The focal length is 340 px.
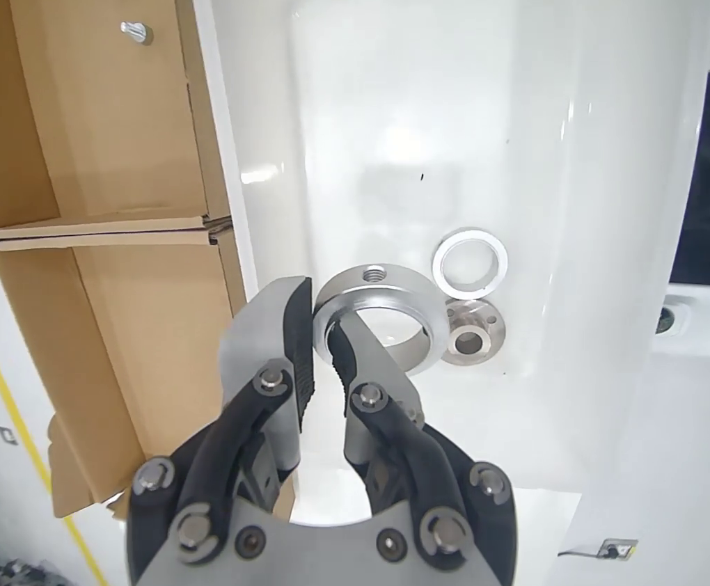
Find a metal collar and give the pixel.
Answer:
(427, 333)

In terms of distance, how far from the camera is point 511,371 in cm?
27.5

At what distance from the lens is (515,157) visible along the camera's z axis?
0.226 m

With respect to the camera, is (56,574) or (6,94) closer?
(6,94)

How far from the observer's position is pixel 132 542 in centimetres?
5.5

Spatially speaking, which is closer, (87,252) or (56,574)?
(87,252)

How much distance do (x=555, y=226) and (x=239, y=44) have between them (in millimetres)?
248

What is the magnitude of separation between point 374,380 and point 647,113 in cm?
24.5

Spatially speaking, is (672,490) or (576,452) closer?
(576,452)

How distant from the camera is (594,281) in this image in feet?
0.790

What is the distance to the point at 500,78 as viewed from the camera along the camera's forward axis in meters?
0.213

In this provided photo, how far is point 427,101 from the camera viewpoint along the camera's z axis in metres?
0.222

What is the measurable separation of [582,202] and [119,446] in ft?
1.672

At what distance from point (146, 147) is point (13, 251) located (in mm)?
154

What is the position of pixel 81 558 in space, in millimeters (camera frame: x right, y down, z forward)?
(-1919, 1870, 1916)

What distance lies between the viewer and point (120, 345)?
0.329 m

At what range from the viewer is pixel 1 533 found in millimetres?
2030

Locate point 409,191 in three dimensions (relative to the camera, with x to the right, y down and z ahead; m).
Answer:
(0.038, -0.071, 0.240)
